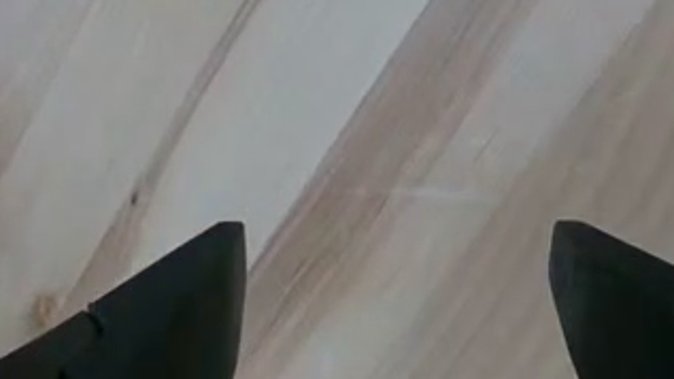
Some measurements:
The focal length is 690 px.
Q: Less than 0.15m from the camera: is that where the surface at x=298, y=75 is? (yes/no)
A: no
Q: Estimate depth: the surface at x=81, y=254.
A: 0.234m, roughly.
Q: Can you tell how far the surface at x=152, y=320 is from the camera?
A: Depth: 0.074m.
